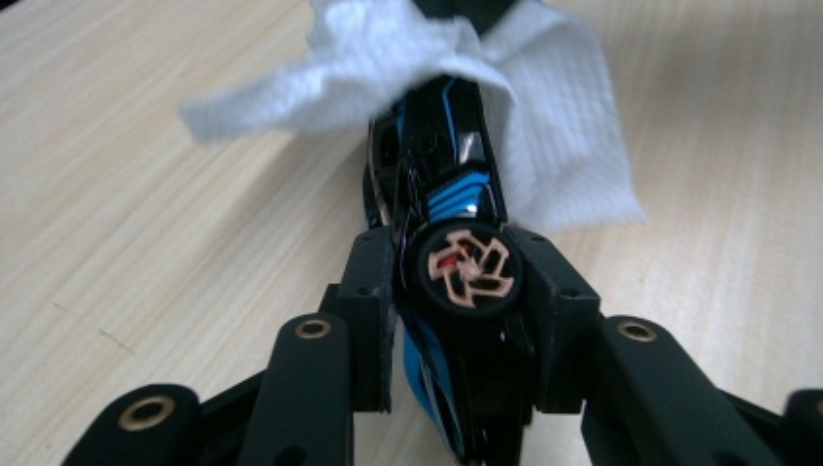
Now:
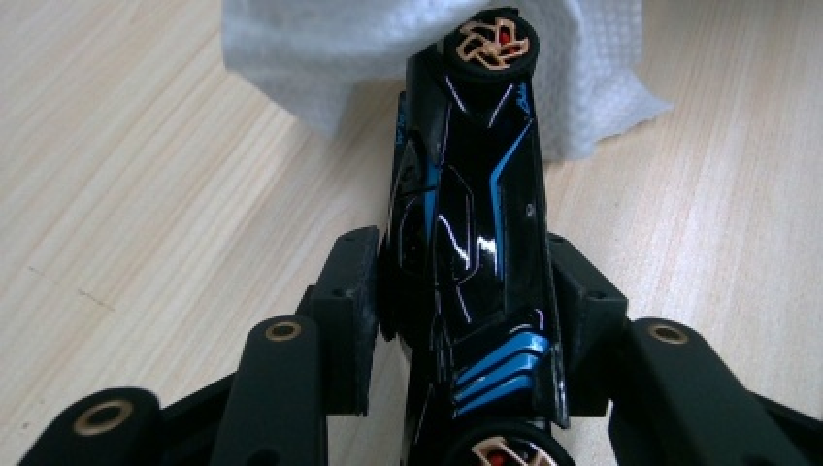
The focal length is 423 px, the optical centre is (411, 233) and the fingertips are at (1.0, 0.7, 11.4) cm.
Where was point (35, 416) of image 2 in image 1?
[38, 462]
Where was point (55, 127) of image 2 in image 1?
[96, 168]
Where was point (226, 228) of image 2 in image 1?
[254, 277]
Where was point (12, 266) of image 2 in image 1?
[37, 302]
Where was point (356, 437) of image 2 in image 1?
out of view
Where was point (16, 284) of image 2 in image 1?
[39, 320]
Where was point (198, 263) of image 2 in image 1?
[224, 310]
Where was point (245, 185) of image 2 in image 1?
[276, 236]
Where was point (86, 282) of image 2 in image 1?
[109, 322]
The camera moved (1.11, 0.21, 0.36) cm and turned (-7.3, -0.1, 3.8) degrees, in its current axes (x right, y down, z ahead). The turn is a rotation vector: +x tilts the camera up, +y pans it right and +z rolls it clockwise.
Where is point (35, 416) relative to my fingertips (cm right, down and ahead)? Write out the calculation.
In image 1: (38, 462)
Lens distortion: small
Without the rotation = (38, 462) rotated by (7.3, 0.1, -3.8) degrees = (75, 418)
Disparity in x = 75 - 35 = 40 px
Pixels from centre = 75 - 411 = -336 px
Depth = (focal length * move right - pixels from centre * move ahead) / disparity = (423 * 1.11 - (-336) * 0.36) / 40 = (469.53 - (-120.96)) / 40 = 590.49 / 40 = 14.8 cm
Right of the camera ≈ -13.3 cm
Down from the camera ≈ 6.5 cm
From the fingertips = (right, down, depth) - fingertips = (-13.3, 6.5, 14.8) - (1.0, 0.7, 11.4) = (-14.3, 5.8, 3.4) cm
Would closing now pinch that exact spot? no
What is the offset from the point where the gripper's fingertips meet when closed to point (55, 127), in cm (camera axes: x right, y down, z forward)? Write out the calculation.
In image 1: (96, 168)
Lens distortion: small
Without the rotation = (96, 168) rotated by (7.3, 0.1, -3.8) degrees = (84, 133)
Disparity in x = 84 - 55 = 29 px
Pixels from centre = 84 - 411 = -327 px
Depth = (focal length * move right - pixels from centre * move ahead) / disparity = (423 * 1.11 - (-327) * 0.36) / 29 = (469.53 - (-117.72)) / 29 = 587.25 / 29 = 20.2 cm
Right of the camera ≈ -17.2 cm
Down from the camera ≈ -5.2 cm
From the fingertips = (right, down, depth) - fingertips = (-17.2, -5.2, 20.2) - (1.0, 0.7, 11.4) = (-18.2, -5.9, 8.8) cm
Would closing now pinch that exact spot? no
